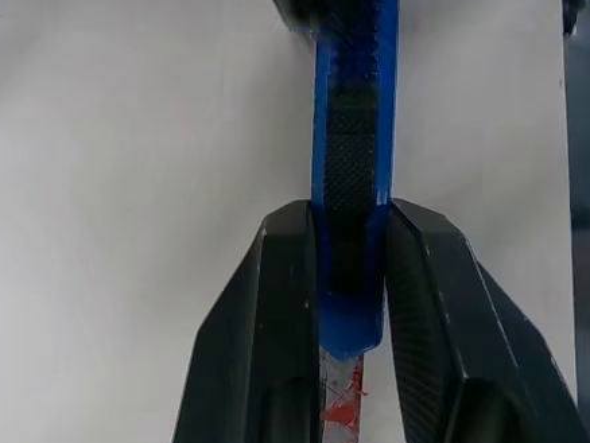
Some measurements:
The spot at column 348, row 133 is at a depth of 9.3 centimeters.
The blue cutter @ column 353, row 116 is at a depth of 9.2 centimeters.
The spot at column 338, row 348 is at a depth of 10.2 centimeters.
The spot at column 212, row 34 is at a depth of 12.0 centimeters.
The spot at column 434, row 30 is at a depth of 11.0 centimeters.
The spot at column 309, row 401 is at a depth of 6.3 centimeters.
